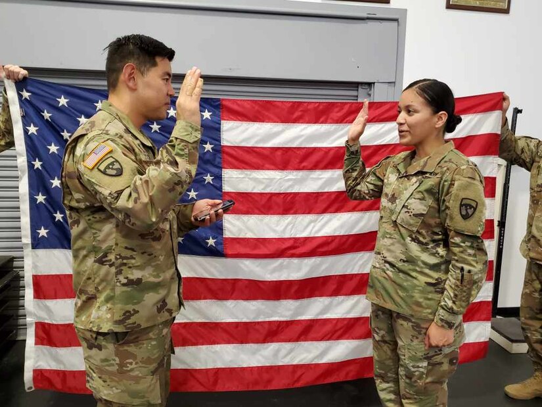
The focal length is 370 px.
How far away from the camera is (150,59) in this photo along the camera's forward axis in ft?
4.16

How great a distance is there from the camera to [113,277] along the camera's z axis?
1257mm

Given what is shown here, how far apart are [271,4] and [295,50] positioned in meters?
0.33

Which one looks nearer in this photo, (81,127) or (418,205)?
(81,127)

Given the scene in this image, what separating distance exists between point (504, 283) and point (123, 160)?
10.7 feet

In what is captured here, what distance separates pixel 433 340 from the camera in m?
1.43

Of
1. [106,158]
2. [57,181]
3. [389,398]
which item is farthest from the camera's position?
[57,181]

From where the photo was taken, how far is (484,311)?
2305mm

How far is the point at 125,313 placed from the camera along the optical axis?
1257 millimetres

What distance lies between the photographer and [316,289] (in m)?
2.25

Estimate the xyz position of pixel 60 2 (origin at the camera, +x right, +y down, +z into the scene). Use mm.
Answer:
(-1304, -1243, 2307)

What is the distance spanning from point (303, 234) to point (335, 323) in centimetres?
58

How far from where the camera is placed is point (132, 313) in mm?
1270

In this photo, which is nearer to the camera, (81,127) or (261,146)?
(81,127)

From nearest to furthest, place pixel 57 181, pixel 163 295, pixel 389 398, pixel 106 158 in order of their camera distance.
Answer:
pixel 106 158 → pixel 163 295 → pixel 389 398 → pixel 57 181

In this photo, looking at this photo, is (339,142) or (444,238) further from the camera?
(339,142)

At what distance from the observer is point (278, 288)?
2215 mm

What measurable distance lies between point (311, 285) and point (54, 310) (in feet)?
4.76

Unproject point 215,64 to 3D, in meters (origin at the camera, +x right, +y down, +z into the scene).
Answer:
(-0.37, -0.93, 2.49)

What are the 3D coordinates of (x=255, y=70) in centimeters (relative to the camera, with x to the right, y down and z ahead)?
(-10, -91, 254)

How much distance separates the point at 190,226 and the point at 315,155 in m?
0.93

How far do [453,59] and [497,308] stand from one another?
207cm

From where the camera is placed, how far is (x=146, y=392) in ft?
4.32
